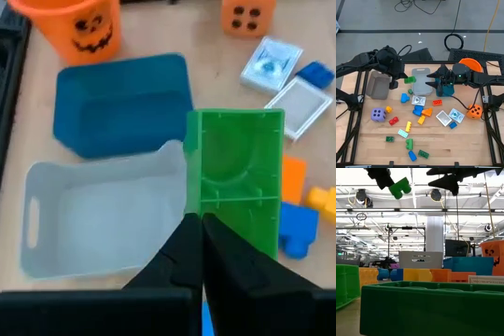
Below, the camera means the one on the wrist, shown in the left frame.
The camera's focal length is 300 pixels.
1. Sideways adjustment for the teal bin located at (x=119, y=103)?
8.9 centimeters to the left
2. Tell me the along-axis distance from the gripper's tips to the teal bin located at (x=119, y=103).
about 39.1 centimeters
